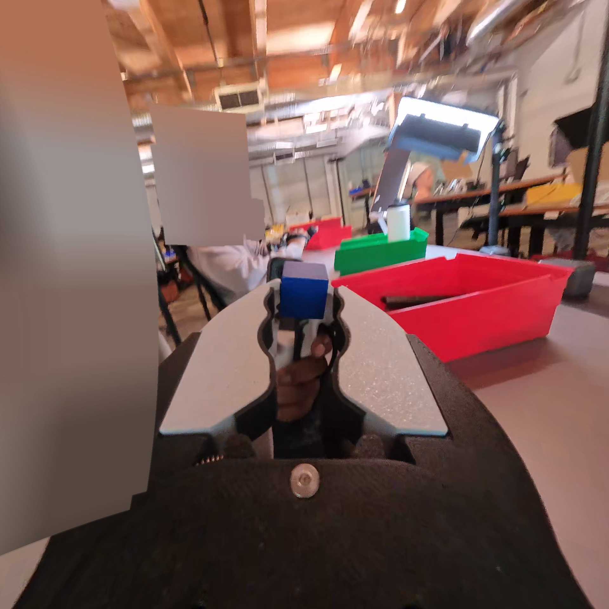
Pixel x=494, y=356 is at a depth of 36.2 centimeters.
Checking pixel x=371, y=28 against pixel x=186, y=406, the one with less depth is pixel x=186, y=406.
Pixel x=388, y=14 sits 374.3 centimeters from the camera.
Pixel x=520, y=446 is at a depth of 23.6 centimeters.
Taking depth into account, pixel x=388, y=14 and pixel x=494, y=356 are 556.8 centimeters apart.
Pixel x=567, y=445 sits 22.9 centimeters from the camera.
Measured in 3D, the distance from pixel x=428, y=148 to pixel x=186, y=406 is 100.8 centimeters.
